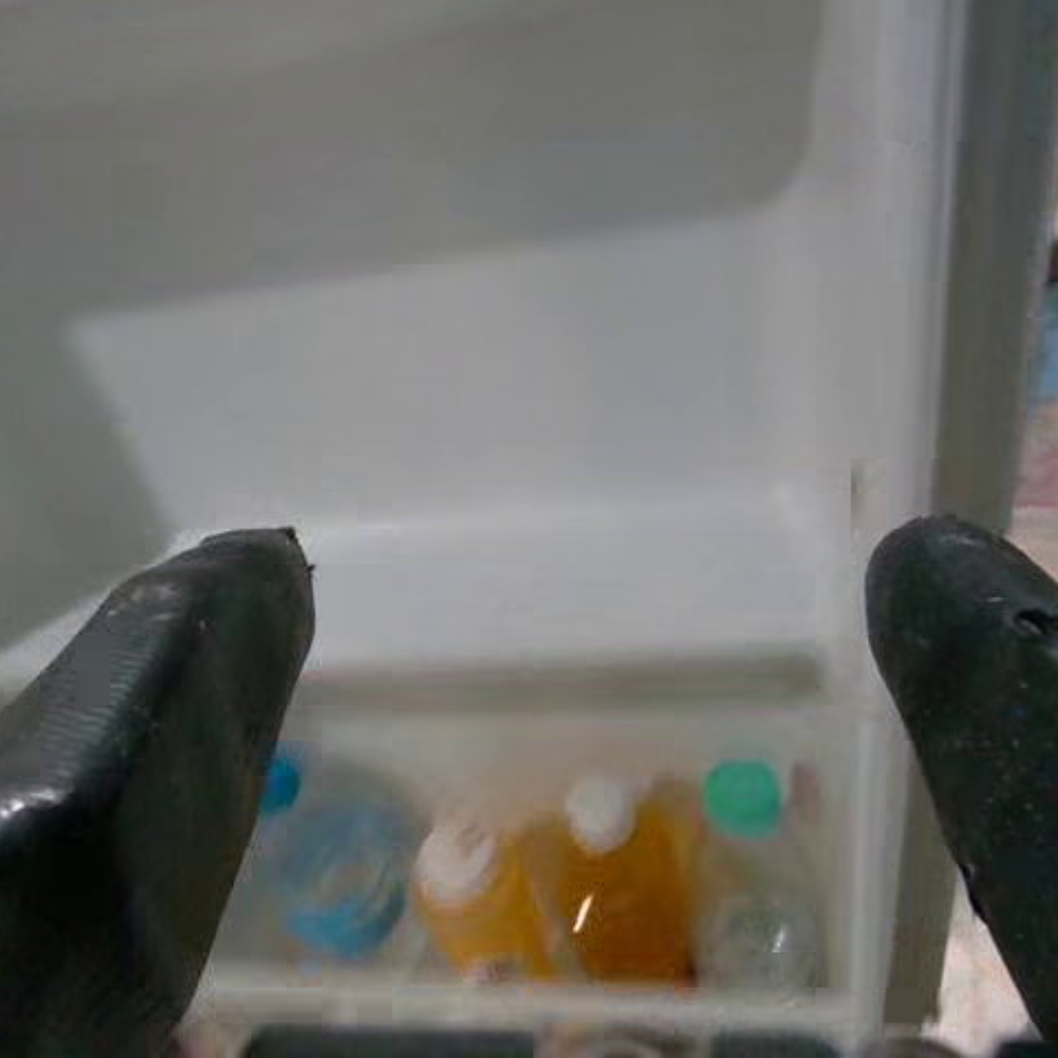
Is the green cap near (741, 792) wider than a width of 2.2 inches? Answer yes or no. Answer: No
vertically in the picture, does the fridge near (594, 314) go down or up to reach the green cap near (741, 792)? Answer: down
